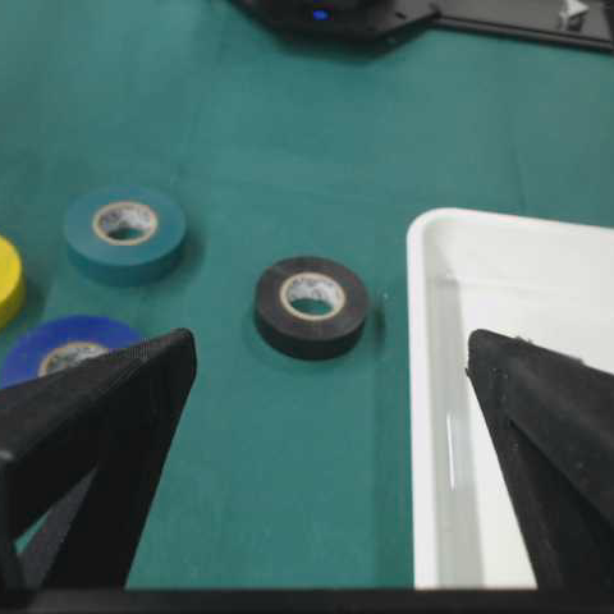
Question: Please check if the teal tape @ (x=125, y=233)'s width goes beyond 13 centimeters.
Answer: No

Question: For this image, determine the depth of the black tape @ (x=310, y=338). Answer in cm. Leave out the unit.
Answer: 45.0

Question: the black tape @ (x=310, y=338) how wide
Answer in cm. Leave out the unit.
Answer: 6.2

